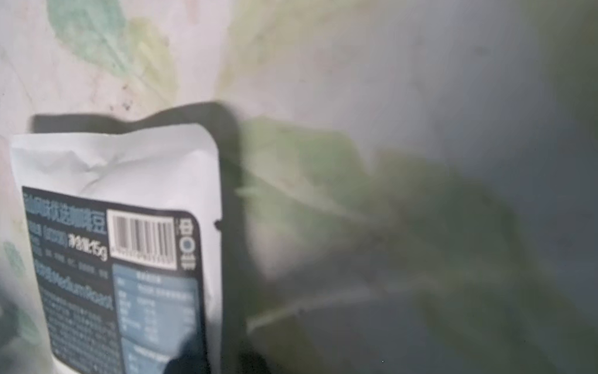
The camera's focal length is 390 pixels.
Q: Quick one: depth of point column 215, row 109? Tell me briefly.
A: Roughly 0.086 meters from the viewpoint.
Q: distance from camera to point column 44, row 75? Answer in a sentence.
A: That's 0.117 meters.
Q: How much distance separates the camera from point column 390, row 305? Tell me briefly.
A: 0.078 meters from the camera.
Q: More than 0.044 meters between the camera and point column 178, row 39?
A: Yes.
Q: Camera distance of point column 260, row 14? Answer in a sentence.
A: The depth is 0.076 meters.
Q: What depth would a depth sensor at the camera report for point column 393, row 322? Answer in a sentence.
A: The camera is 0.079 meters from point column 393, row 322.
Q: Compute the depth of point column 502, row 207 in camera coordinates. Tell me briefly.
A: Approximately 0.067 meters.
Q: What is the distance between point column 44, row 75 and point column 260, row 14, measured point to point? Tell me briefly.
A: Around 0.089 meters.
